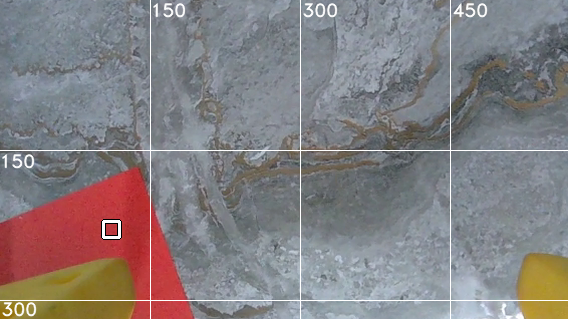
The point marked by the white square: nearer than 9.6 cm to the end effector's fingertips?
No

